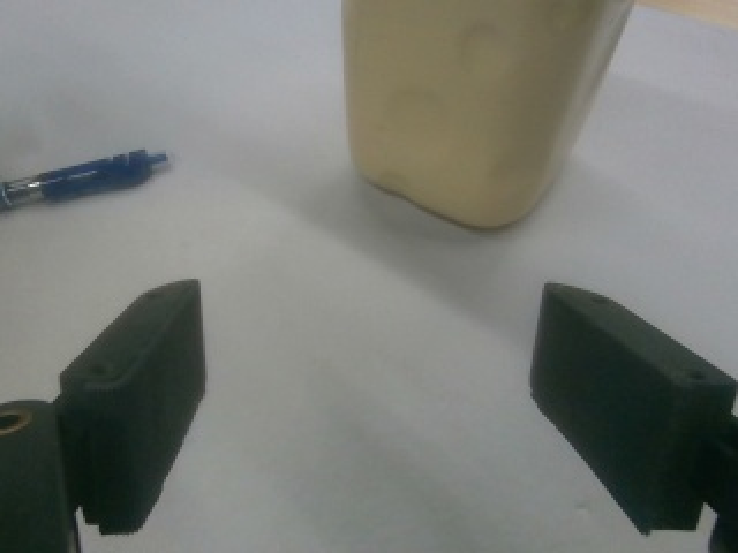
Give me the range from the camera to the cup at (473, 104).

Looks like 164 millimeters.

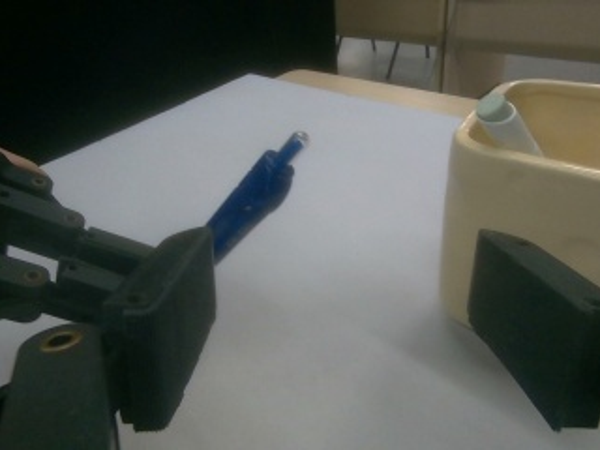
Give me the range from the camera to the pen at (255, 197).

Looks like 131 millimeters.

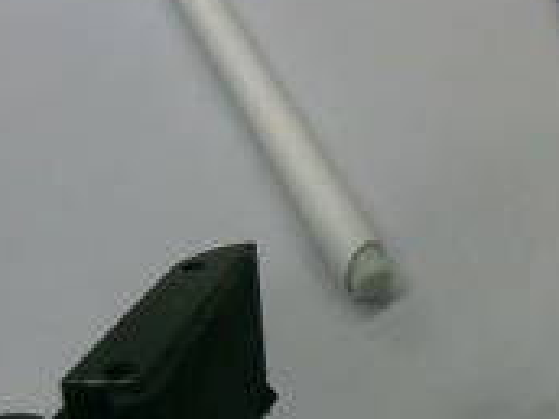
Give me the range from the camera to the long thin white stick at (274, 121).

Looks like 195 millimeters.

